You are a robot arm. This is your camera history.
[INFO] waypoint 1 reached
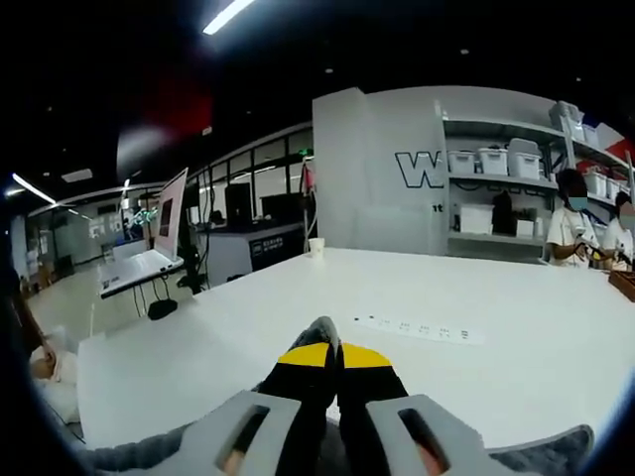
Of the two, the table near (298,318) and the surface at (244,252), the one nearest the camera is the table near (298,318).
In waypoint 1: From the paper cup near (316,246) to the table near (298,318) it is 0.5 metres.
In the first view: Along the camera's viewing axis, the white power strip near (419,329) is 0.4 metres out.
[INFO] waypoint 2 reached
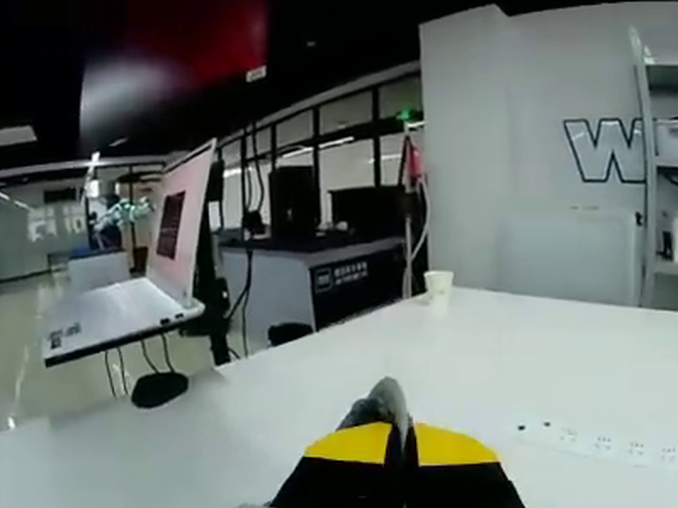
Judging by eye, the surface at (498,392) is 0.4 metres from the camera.
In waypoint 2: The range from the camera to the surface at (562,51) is 1.9 metres.
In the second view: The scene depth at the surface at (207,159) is 0.5 metres.
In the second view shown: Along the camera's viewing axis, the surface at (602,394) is 0.4 metres out.
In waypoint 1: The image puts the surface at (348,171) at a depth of 2.5 metres.
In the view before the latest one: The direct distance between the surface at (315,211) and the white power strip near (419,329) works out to 2.4 metres.
